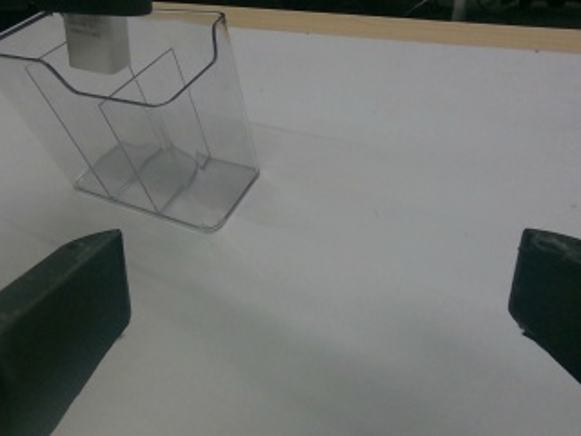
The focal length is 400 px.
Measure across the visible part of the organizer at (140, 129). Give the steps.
Actual span ≈ 12.8 cm
Opposite edges: (31, 125), (246, 118)
Span in pixels = √((246 - 31)² + (125 - 118)²) = 215 px
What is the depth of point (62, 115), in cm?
21.0
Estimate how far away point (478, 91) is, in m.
0.285
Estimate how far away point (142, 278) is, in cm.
22.0
